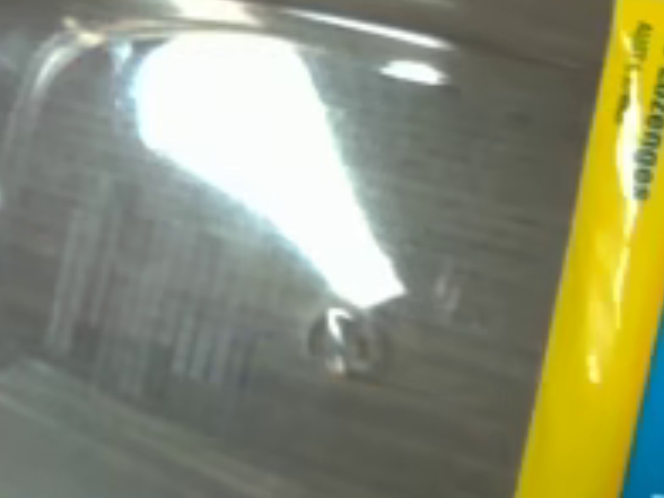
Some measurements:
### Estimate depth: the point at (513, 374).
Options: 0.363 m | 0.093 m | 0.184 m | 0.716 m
0.184 m

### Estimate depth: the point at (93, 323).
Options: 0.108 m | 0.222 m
0.222 m

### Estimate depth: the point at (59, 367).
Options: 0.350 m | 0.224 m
0.224 m

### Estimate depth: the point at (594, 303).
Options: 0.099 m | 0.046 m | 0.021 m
0.099 m

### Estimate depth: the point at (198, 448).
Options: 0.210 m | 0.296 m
0.210 m

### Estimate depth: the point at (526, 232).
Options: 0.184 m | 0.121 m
0.184 m

